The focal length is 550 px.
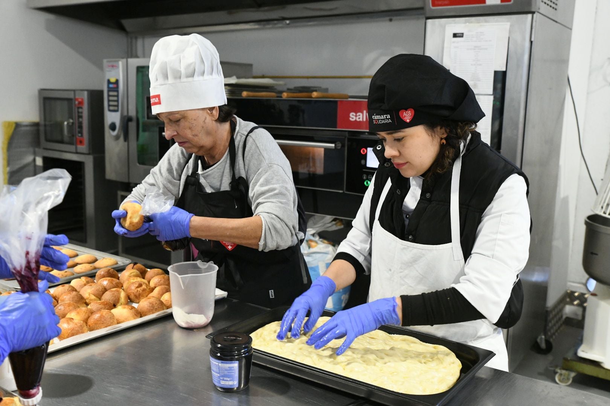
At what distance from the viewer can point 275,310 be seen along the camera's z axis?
1.63 m

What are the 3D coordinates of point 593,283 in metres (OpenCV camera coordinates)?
(1.81, 0.51, 3.43)

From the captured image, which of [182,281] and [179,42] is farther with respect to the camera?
[179,42]

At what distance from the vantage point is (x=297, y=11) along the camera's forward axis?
142 inches

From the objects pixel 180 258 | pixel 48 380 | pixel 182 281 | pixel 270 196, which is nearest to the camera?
pixel 48 380

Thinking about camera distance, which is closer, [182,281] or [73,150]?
[182,281]

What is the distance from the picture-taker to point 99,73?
460 cm

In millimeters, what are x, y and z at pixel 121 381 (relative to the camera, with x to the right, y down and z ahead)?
(-436, 425, 1294)

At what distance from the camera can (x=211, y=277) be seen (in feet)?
5.17

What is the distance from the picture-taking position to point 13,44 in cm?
394

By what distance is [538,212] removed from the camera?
2844mm

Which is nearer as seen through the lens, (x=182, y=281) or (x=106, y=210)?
(x=182, y=281)

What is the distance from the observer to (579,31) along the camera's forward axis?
3.18m

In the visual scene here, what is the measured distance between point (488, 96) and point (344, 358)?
5.26 feet

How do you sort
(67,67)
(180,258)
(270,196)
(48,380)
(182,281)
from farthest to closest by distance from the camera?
(67,67) → (180,258) → (270,196) → (182,281) → (48,380)

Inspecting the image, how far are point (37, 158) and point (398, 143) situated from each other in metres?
3.54

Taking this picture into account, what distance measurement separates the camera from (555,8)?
2.61m

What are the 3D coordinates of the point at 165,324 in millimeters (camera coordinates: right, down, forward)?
(-420, 369, 1646)

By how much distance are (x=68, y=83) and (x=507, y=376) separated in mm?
4101

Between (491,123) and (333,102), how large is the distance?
31.6 inches

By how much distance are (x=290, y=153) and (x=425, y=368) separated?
1.91 meters

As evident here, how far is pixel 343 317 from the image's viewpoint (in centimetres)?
140

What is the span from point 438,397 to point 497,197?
23.1 inches
